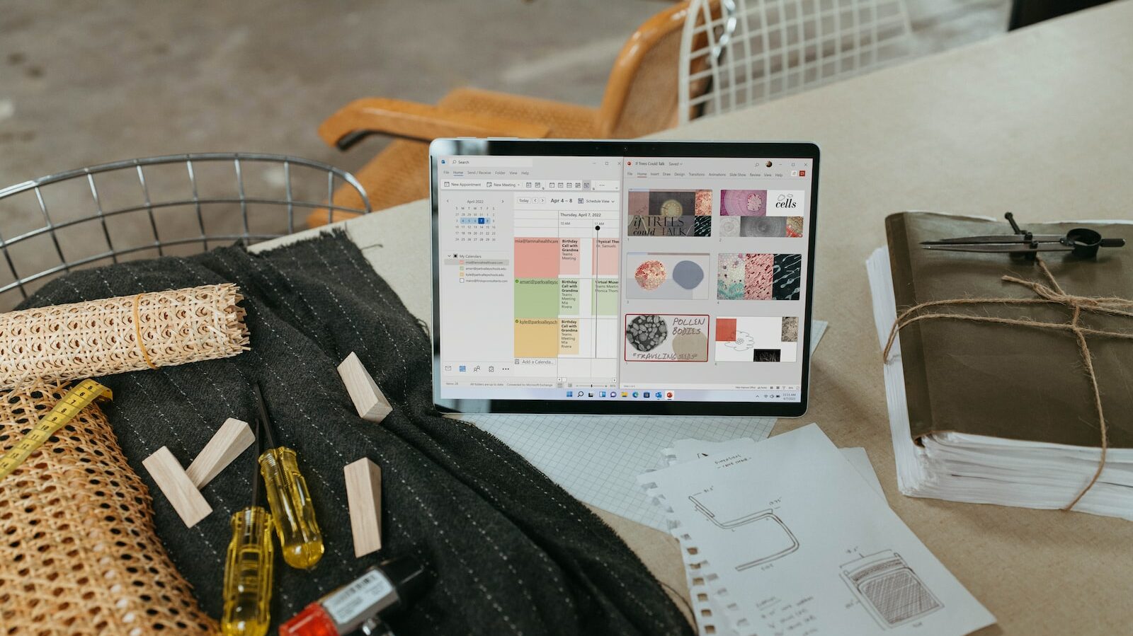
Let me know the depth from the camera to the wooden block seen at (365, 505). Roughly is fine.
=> 83 centimeters
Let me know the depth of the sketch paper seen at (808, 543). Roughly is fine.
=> 83 centimeters
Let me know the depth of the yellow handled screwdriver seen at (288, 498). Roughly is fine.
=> 84 centimeters
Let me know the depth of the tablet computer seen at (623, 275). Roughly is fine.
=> 90 centimeters
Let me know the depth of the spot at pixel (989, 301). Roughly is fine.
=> 91 centimeters
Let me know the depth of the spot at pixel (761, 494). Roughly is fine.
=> 87 centimeters
